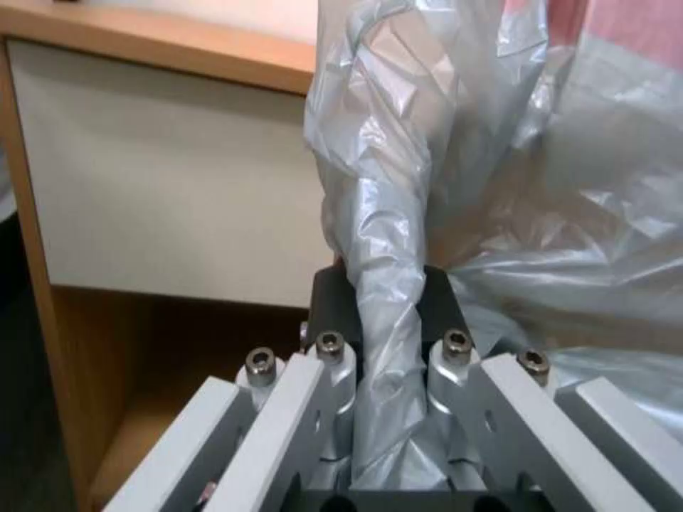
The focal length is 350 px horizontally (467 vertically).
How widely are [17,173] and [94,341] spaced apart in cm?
17.1

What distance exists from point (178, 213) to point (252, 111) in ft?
0.288

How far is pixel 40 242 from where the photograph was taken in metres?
0.275

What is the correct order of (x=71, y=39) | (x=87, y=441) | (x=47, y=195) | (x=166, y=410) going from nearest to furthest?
1. (x=71, y=39)
2. (x=47, y=195)
3. (x=87, y=441)
4. (x=166, y=410)

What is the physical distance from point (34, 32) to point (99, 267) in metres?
0.134

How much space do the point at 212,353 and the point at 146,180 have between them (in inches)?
14.15

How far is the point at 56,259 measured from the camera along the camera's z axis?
0.281m

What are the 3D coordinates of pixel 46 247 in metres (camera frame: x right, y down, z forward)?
(-0.237, -0.005, 0.276)

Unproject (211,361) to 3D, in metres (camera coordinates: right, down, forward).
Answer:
(-0.212, 0.129, 0.564)

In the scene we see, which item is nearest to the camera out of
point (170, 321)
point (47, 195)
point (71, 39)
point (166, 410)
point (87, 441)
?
point (71, 39)

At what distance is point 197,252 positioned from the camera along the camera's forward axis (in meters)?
0.293

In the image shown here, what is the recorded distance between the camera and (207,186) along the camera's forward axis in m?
0.274

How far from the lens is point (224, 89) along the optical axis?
0.815 ft

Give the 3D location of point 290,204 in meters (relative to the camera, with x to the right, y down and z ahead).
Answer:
(-0.042, -0.032, 0.287)

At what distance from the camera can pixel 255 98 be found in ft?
0.830

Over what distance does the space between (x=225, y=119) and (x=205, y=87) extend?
0.84 inches

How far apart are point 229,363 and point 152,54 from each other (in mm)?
422

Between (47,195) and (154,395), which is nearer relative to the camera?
(47,195)

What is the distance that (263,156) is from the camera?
27.0 centimetres

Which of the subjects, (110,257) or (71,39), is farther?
(110,257)

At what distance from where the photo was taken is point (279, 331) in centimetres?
64.2

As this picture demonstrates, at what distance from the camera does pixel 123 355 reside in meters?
0.450
